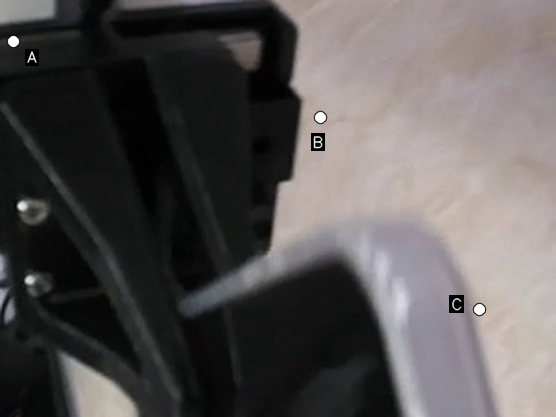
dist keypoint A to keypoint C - 25.0 cm.
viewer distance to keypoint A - 20.6 cm.
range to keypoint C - 39.4 cm.
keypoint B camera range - 58.8 cm.
